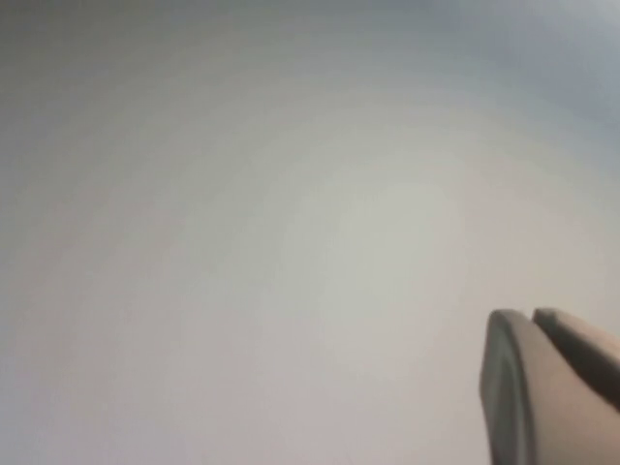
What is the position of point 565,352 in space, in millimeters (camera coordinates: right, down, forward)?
(43, 19, 97)

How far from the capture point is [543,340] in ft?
0.33

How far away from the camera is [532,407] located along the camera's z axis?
0.08m

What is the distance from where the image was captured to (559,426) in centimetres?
7.8

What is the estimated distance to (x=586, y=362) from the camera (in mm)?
94

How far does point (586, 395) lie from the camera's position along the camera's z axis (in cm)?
8.6

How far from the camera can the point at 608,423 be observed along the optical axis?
80 millimetres

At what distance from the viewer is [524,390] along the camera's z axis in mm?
87

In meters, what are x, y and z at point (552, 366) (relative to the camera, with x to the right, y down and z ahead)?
(0.039, 0.020, 0.093)

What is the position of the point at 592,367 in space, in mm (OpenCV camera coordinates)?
(45, 20, 92)

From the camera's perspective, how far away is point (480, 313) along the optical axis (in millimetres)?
745

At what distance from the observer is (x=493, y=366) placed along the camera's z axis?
0.363 ft
